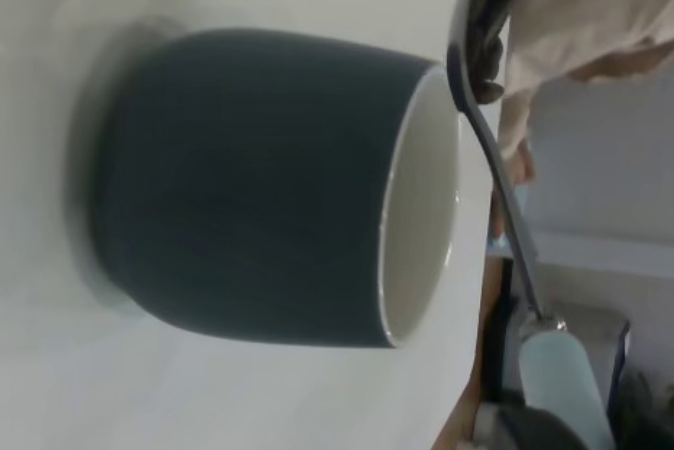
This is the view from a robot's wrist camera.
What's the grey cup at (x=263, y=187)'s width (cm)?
11.7
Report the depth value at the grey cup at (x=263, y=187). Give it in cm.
23.8
